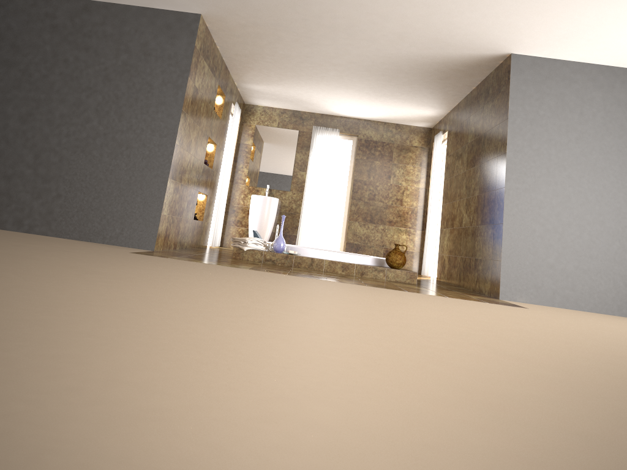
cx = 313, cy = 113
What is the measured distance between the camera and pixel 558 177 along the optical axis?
5.30 m

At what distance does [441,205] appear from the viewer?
8.76 m

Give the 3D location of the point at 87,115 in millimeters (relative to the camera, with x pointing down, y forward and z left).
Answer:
(21, 5440, 2320)

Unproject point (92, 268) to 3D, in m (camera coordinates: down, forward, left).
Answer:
(0.83, 2.84, 1.19)

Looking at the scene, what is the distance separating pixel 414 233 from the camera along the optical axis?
8.90 m

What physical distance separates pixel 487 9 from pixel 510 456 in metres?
4.31

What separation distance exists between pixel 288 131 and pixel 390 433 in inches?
331

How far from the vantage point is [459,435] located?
37.1 inches

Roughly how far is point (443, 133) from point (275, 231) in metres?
3.22

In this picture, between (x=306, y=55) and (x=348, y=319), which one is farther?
(x=306, y=55)

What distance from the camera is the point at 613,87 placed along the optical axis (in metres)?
5.52

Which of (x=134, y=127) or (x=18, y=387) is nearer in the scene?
(x=18, y=387)

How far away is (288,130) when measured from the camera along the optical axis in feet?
30.5

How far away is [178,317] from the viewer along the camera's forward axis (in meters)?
1.72

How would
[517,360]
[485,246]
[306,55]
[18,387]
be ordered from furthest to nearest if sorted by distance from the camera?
[306,55]
[485,246]
[517,360]
[18,387]

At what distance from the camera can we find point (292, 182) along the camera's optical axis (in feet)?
29.8

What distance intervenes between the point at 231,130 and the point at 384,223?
9.97ft

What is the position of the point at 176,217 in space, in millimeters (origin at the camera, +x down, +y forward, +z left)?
(1141, 5792, 1498)

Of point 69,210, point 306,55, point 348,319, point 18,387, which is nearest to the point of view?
point 18,387

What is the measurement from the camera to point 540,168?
17.5 ft

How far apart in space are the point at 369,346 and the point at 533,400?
54 centimetres

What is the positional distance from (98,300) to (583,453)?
1.53 metres

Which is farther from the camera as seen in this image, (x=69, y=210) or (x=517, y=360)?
(x=69, y=210)
